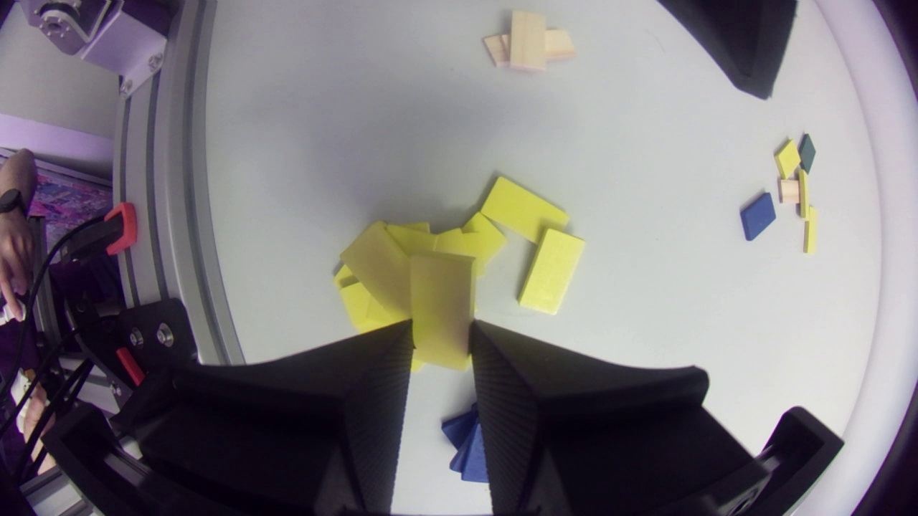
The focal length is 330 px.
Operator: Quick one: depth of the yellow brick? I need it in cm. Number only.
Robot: 12.3
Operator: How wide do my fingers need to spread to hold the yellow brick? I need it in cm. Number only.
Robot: 2.4
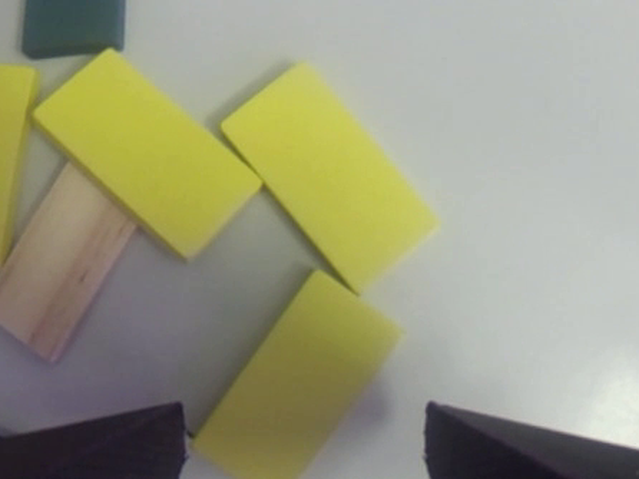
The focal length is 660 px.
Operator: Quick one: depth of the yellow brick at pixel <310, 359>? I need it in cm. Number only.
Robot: 12.1
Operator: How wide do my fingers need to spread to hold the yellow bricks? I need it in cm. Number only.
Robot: 2.1
